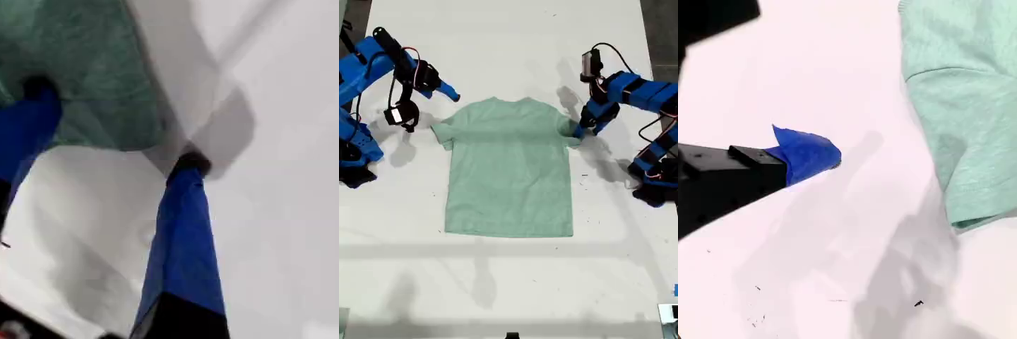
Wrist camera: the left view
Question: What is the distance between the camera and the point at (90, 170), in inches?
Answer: Close to 8.3 inches.

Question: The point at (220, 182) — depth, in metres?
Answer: Looks like 0.195 metres.

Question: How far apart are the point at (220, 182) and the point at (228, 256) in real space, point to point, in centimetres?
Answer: The distance is about 4.7 centimetres.

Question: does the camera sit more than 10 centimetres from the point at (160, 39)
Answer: yep

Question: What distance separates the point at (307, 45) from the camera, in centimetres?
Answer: 14.8 centimetres or so.

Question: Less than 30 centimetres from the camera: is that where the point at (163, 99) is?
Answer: yep

